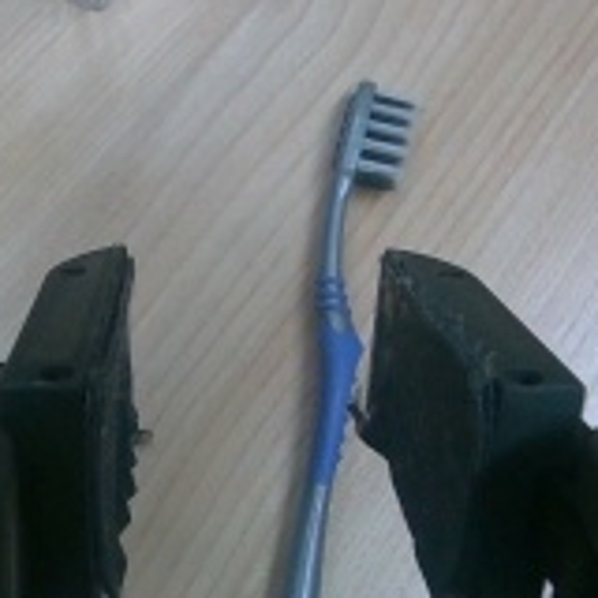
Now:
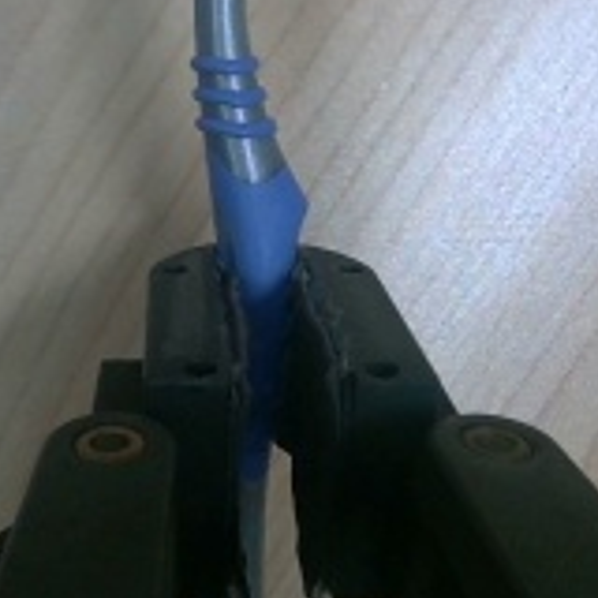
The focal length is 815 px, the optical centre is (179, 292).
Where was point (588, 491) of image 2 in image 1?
on the gripper
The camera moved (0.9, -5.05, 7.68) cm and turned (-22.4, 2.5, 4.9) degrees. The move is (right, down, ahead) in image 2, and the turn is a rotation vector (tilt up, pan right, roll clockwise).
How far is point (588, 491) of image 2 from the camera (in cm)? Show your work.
Same point in image 1: it moves with the camera, so can't triangulate
Depth by eye ~ 6.5 cm
